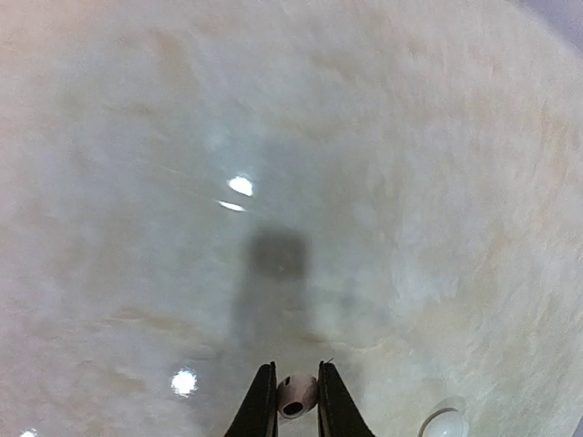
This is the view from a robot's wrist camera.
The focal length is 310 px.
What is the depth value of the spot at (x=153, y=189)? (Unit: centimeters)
17.4 cm.
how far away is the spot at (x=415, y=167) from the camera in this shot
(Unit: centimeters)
19.5 cm.
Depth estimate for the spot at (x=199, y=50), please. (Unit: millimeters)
180 mm.
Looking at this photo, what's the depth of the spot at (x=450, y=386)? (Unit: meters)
0.195 m.
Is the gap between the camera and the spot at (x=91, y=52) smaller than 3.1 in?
Nope.
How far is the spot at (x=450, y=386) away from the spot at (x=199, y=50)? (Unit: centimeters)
30.4 cm.
